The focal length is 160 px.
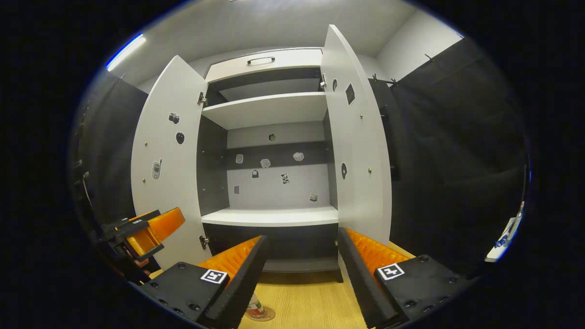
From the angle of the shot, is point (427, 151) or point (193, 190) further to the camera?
point (427, 151)

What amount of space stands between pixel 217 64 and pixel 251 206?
0.82 m

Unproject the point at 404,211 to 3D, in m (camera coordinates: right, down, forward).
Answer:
(0.789, 0.376, 0.848)

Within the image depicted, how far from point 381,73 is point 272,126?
6.314 feet

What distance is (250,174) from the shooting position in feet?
2.54

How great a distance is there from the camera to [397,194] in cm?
87.5

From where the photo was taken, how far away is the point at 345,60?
24.9 cm

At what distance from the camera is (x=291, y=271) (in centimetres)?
45.9

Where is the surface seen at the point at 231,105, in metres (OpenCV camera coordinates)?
(-0.224, -0.244, 0.501)

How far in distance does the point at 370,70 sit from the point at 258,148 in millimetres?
1961

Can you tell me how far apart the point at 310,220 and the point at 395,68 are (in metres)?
2.12

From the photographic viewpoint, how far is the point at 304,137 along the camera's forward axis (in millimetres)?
775

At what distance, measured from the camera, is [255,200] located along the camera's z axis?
76.4cm

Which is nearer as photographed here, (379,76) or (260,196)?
(260,196)

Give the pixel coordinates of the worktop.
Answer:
(307, 305)

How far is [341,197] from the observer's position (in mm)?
413

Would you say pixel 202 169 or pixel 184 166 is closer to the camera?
pixel 184 166

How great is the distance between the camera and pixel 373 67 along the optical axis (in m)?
1.54
